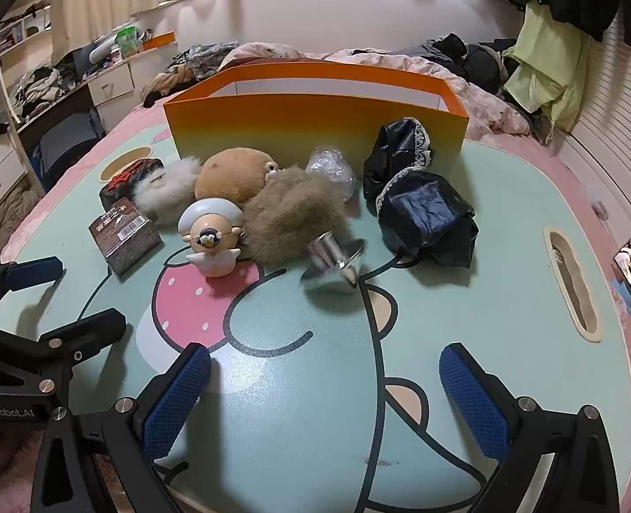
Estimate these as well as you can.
[INFO] tan plush position in the image: (232, 173)
[INFO] small figurine (x, y): (213, 237)
[INFO] the brown fur ball at pixel (292, 220) depth value: 131 millimetres
[INFO] camera depth of the spot at pixel (428, 357): 110 millimetres
[INFO] orange box (x, y): (317, 118)
